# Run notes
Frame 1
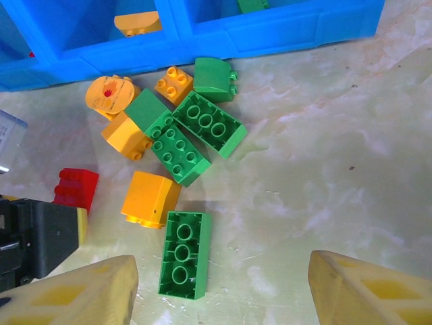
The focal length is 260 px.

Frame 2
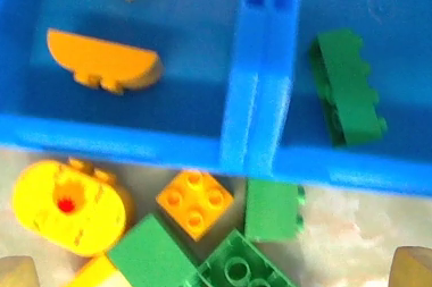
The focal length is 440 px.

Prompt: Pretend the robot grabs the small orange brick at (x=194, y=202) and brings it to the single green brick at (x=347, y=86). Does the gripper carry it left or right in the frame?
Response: right

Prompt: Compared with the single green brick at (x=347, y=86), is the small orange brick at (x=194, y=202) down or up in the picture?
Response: down

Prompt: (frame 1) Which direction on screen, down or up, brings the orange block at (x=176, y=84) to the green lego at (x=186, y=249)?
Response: down

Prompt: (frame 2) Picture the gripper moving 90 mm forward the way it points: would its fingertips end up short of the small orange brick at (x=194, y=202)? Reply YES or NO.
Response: YES

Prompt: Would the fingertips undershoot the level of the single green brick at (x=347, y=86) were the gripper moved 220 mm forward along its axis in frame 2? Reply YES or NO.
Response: NO

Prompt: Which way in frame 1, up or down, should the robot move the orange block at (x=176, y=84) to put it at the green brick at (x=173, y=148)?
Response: down

